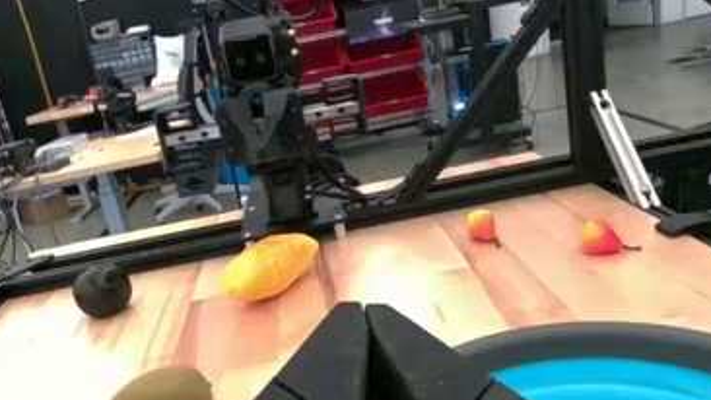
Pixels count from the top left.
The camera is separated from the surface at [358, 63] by 4755 mm.
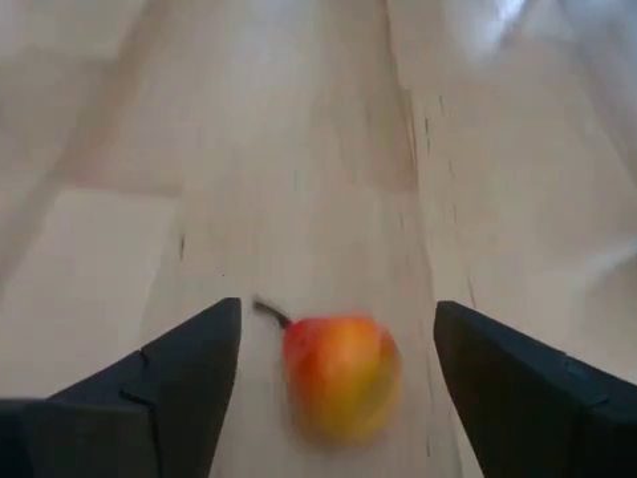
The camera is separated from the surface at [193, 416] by 72 mm.
